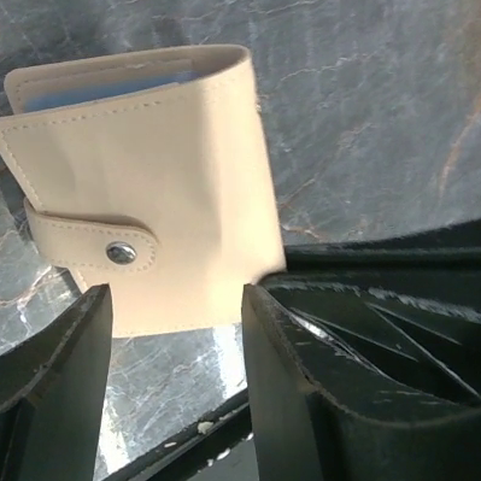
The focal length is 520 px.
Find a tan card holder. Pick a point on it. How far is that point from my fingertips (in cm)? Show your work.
Where the fingertips would meet: at (176, 297), depth ~ 14.9 cm
Tan card holder: at (141, 169), depth ~ 15.3 cm
Forward = object depth - fingertip depth = 15.3 - 14.9 = 0.4 cm
Right of the fingertips ~ -1.0 cm
Down from the fingertips ~ -3.7 cm
Straight-line distance = sqrt(forward**2 + right**2 + down**2) = sqrt(0.4**2 + (-1.0)**2 + (-3.7)**2) = 3.9 cm
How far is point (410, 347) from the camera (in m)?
0.177
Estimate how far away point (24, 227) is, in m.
0.189
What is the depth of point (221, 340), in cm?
26.7
